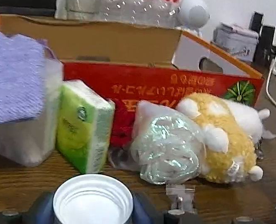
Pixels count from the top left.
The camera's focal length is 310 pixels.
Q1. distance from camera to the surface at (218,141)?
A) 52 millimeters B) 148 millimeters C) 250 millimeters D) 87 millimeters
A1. C

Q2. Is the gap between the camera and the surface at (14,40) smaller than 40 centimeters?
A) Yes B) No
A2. A

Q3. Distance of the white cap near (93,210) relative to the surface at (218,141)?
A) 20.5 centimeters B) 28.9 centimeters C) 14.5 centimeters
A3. C

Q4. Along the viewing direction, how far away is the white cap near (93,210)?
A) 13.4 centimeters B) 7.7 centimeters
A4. A

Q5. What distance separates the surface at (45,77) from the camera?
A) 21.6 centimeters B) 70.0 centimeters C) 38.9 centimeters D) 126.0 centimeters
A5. A

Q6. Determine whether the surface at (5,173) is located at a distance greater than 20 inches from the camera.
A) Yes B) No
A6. B

